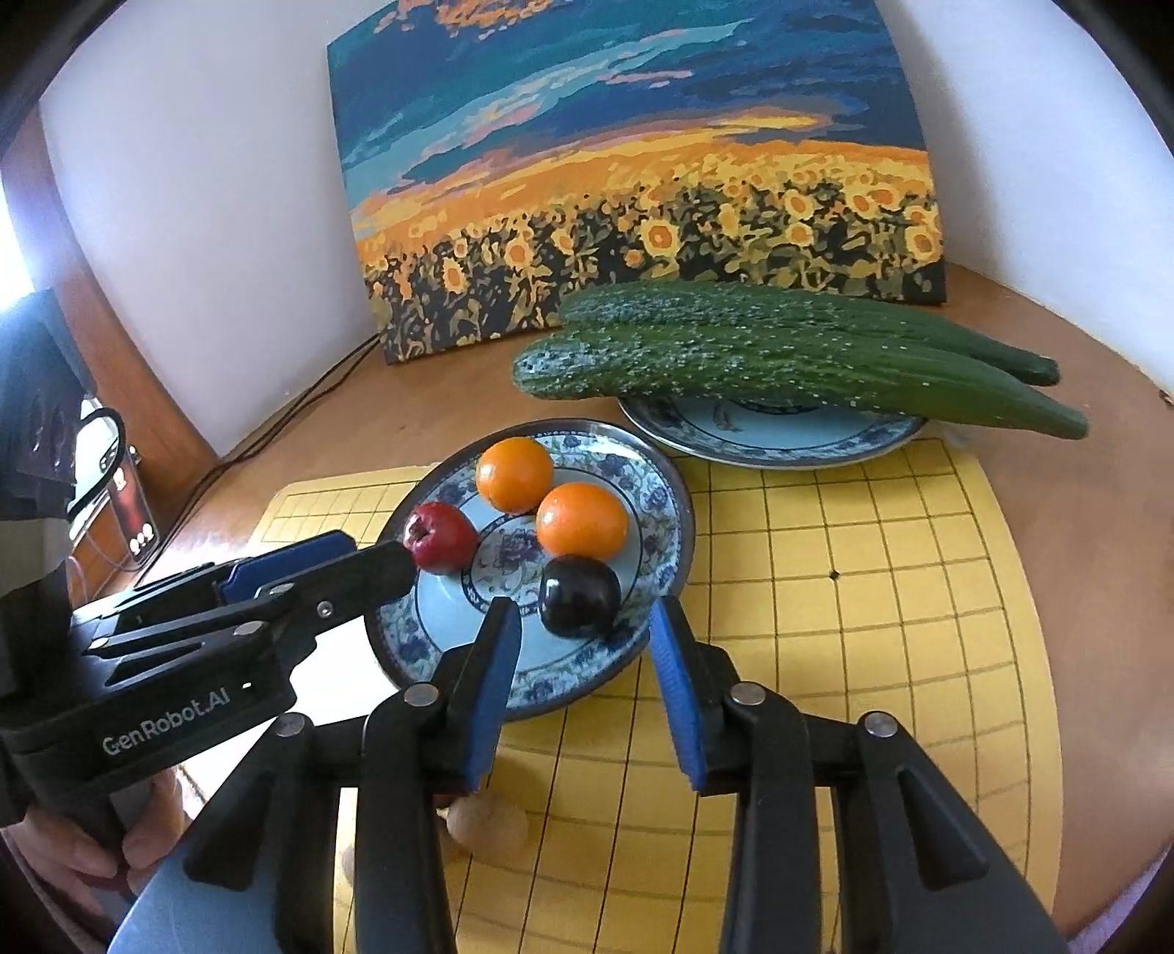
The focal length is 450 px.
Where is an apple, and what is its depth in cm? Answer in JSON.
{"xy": [438, 534], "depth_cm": 17.7}
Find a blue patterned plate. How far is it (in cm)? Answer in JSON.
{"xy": [780, 435], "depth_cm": 19.2}
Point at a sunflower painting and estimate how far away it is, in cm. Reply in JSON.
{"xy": [527, 153], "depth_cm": 27.2}
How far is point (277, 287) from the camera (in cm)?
38.2
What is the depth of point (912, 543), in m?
0.143
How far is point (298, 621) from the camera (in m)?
0.096
